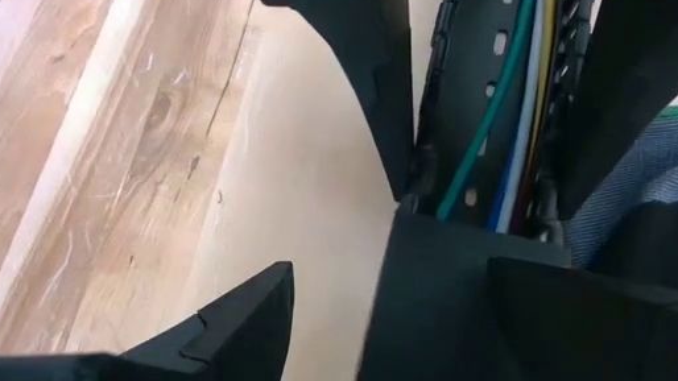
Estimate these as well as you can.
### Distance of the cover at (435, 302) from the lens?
4.5 inches from the camera.

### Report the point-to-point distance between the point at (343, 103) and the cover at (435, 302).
Close to 4.4 inches.

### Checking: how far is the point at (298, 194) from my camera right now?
Close to 7.3 inches.

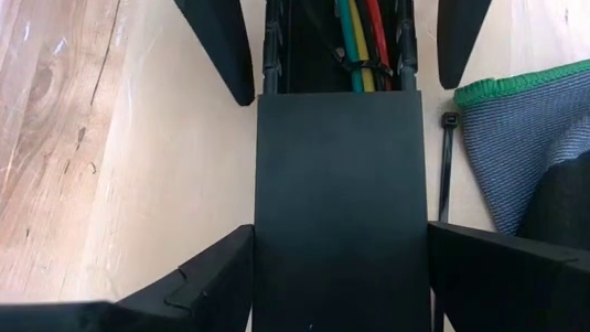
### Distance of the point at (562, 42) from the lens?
6.0 inches from the camera.

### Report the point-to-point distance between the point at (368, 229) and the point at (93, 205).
Close to 4.8 inches.

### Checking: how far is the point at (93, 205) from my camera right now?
Close to 6.1 inches.

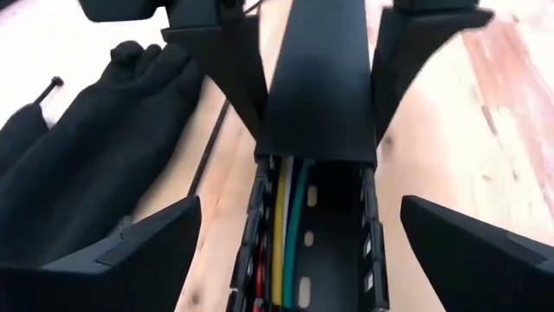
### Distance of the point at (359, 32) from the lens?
6.0 inches from the camera.

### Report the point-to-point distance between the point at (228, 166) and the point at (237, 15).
Close to 3.4 inches.

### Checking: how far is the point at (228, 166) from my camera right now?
Close to 6.7 inches.

